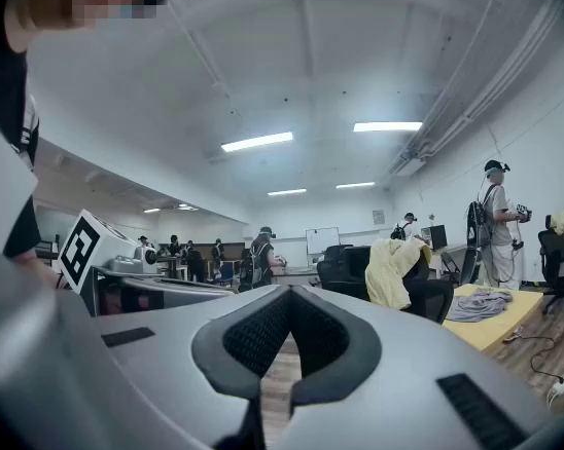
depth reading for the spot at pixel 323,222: 5.66 m
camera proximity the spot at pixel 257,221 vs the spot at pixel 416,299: the spot at pixel 416,299
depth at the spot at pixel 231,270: 4.08 m
